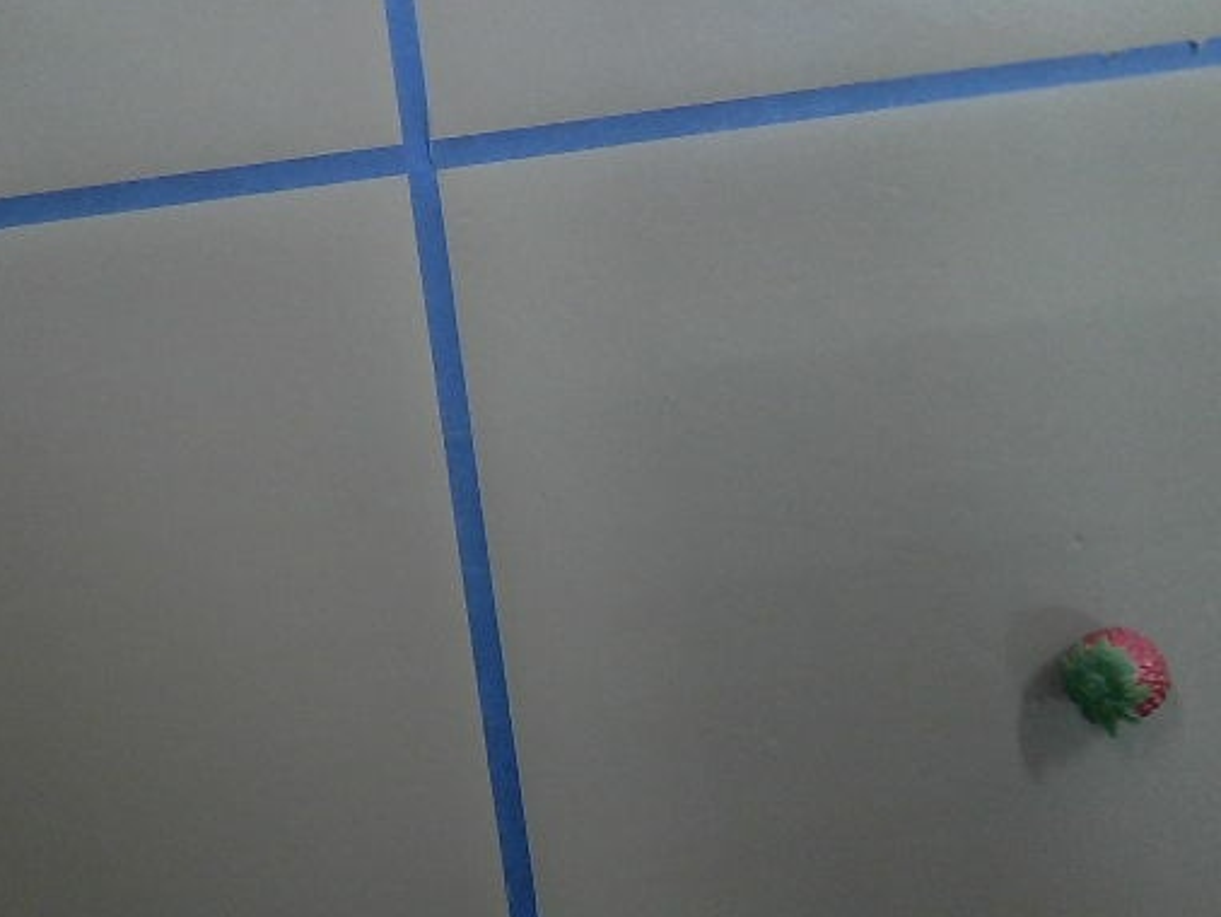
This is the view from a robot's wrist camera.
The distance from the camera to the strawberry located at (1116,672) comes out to 36 centimetres.
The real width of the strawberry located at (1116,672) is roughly 3 centimetres.
